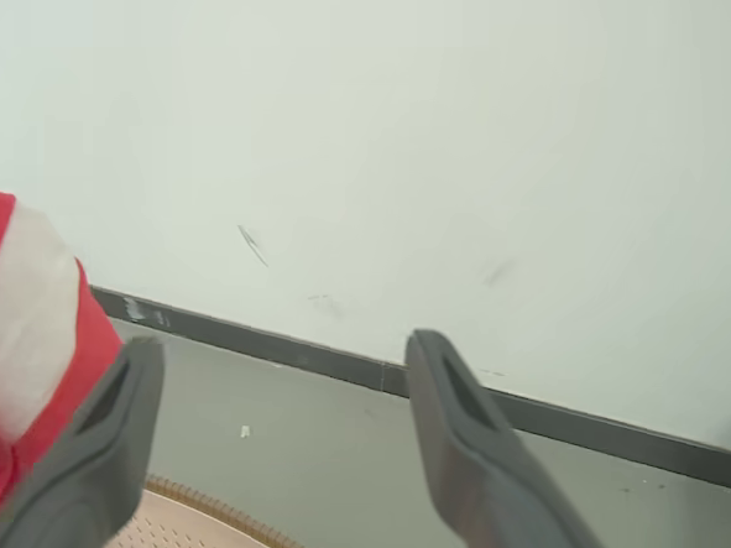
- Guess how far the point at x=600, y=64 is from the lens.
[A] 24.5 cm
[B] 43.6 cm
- [B] 43.6 cm
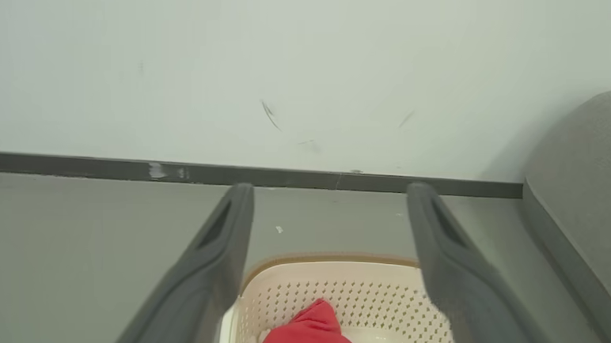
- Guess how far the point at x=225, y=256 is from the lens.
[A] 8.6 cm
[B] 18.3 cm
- [A] 8.6 cm
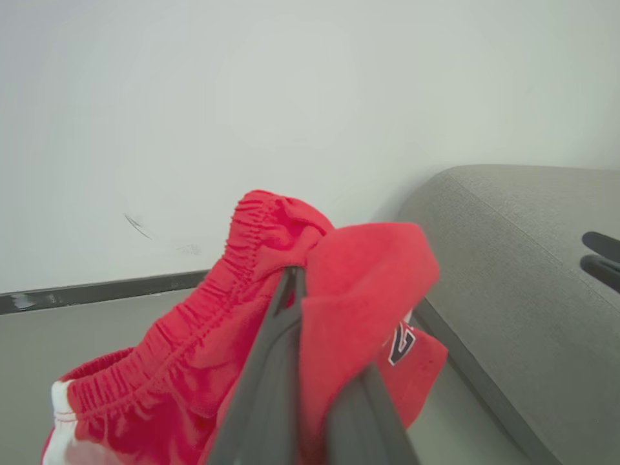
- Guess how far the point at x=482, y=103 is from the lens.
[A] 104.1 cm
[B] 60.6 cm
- [B] 60.6 cm
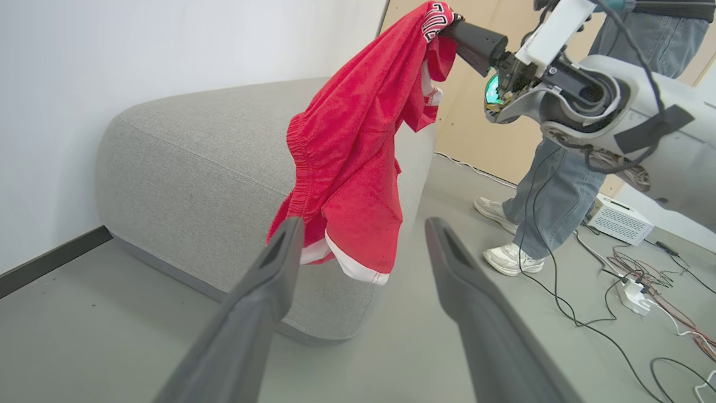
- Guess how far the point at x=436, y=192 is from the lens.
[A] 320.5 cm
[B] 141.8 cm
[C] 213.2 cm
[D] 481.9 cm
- [B] 141.8 cm
